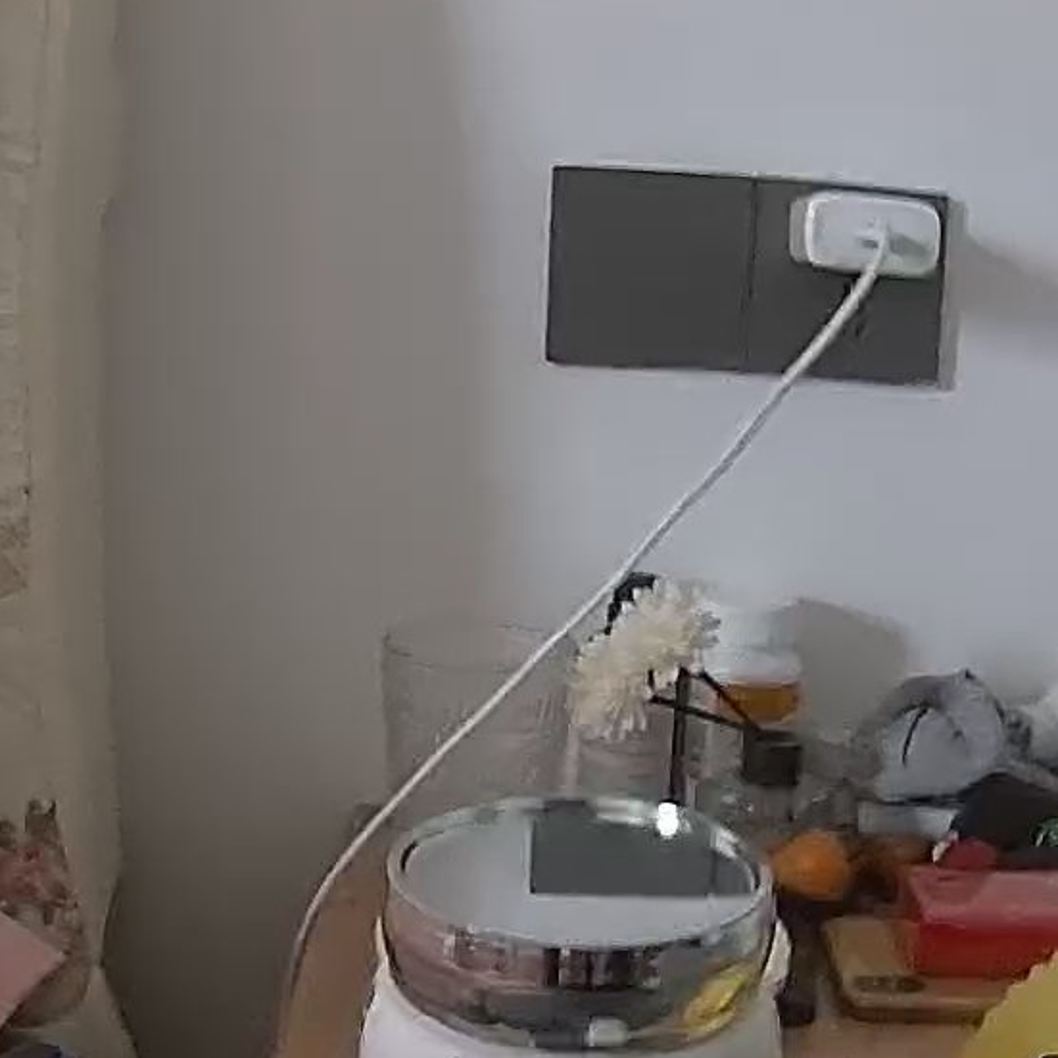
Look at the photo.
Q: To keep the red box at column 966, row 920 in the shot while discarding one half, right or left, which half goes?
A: left
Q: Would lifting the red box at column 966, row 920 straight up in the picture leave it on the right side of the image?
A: yes
